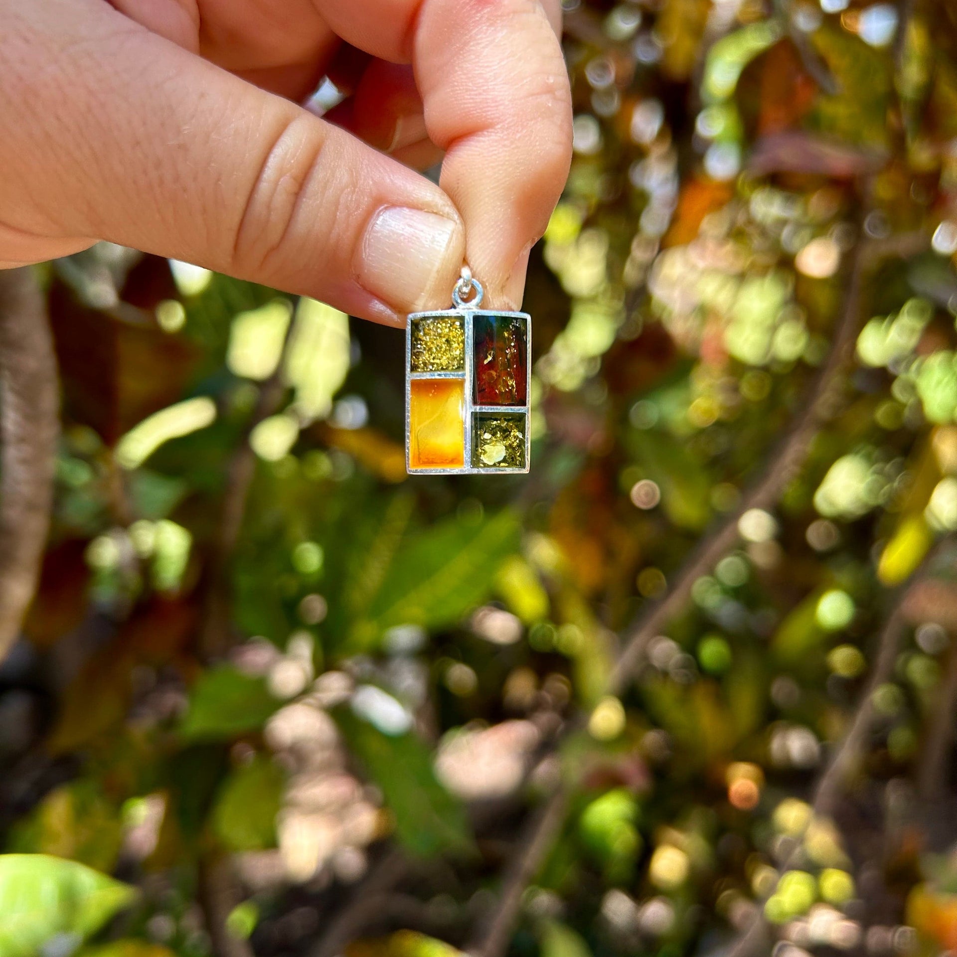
1. How long is the red amber stone at [501, 361] from one end to the other?
10mm
2. how big is the pendant at [467, 387] lengthwise
23mm
3. Not the length, the width: how wide is the orange amber stone at [436, 424]?
6mm
4. Tell me how wide the red amber stone at [501, 361] is.
6mm
5. For a 30mm opening, is the sterling silver bezel at [469, 390] narrow enough?
A) Yes B) No
A)
6. How long is the orange amber stone at [436, 424] please?
10mm
7. I'm about to grab the pendant at [467, 387]. How wide is it?
14mm
